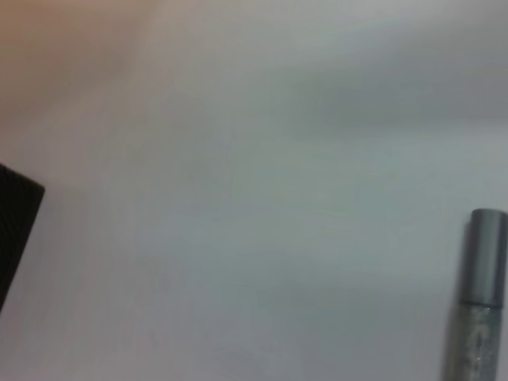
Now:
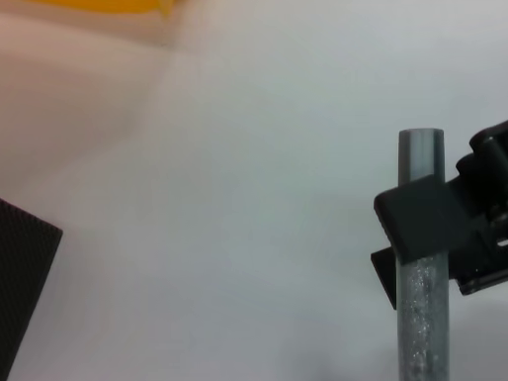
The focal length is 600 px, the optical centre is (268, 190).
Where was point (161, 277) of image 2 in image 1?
[160, 240]
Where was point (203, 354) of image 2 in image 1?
[211, 330]
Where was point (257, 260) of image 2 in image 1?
[274, 218]
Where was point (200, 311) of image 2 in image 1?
[206, 279]
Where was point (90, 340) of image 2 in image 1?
[78, 315]
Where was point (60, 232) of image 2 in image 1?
[42, 189]
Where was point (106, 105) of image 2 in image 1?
[94, 41]
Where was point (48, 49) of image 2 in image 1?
out of view
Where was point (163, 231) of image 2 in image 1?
[162, 185]
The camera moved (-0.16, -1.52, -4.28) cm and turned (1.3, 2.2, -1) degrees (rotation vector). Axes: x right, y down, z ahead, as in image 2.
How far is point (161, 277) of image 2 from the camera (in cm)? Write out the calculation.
In image 1: (160, 240)
Lens distortion: small
With the camera's turn undone = (160, 240) rotated by (-1.3, -2.2, 1) degrees = (135, 252)
Disparity in x = 135 - 161 = -26 px
Pixels from centre = 135 - 268 = -133 px
Depth = (focal length * move right - pixels from centre * move ahead) / disparity = (600 * (-0.16) - (-133) * (-4.28)) / (-26) = (-96 - 569.24) / (-26) = -665.24 / (-26) = 25.6 cm
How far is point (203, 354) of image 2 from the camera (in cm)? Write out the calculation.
In image 1: (211, 330)
Lens distortion: small
With the camera's turn undone = (211, 330) rotated by (-1.3, -2.2, 1) degrees = (185, 344)
Disparity in x = 185 - 203 = -18 px
Pixels from centre = 185 - 268 = -83 px
Depth = (focal length * move right - pixels from centre * move ahead) / disparity = (600 * (-0.16) - (-83) * (-4.28)) / (-18) = (-96 - 355.24) / (-18) = -451.24 / (-18) = 25.1 cm
